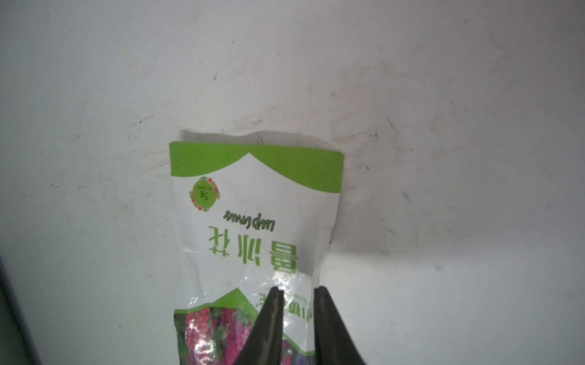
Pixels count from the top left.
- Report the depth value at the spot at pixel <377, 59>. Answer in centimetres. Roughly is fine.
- 10 centimetres
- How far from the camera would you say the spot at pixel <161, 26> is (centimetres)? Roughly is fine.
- 12 centimetres
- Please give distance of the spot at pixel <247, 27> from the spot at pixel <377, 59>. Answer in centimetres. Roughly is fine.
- 7 centimetres
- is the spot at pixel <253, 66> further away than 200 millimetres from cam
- nope
